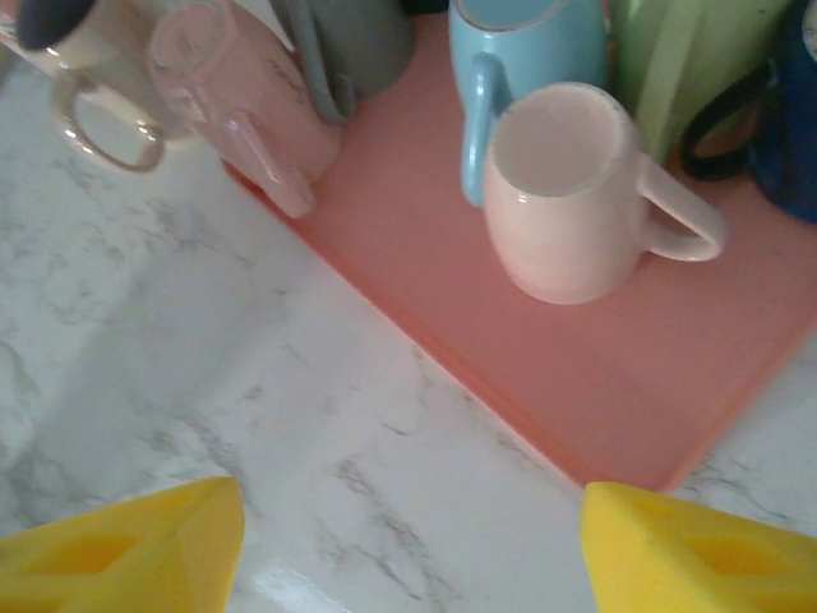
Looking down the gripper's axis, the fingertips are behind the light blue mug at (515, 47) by 7.1 in.
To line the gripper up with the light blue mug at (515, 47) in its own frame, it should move 1.8 in right and 3.4 in up.
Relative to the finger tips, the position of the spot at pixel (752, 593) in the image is lower.
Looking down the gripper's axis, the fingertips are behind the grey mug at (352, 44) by 11.4 in.
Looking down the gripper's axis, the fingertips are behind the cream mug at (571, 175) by 5.1 in.
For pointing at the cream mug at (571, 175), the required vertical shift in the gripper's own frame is up.
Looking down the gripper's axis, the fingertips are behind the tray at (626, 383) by 6.0 in.
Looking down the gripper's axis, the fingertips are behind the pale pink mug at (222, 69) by 9.0 in.
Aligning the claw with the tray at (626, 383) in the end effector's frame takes 4.4 in right and 2.8 in down.
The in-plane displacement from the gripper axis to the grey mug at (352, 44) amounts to 1.5 in left and 3.7 in up.
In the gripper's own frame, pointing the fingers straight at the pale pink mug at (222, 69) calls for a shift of 4.1 in left and 3.1 in up.
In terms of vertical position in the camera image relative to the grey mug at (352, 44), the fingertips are further down.
